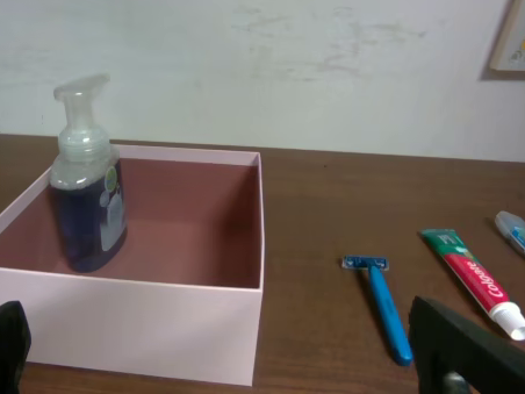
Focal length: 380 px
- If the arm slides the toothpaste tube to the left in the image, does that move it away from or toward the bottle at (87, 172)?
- toward
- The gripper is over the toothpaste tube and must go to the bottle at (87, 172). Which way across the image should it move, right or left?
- left
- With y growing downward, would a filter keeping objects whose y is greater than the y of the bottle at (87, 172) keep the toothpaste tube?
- yes
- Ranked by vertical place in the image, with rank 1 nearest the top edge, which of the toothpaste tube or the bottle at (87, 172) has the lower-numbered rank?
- the bottle
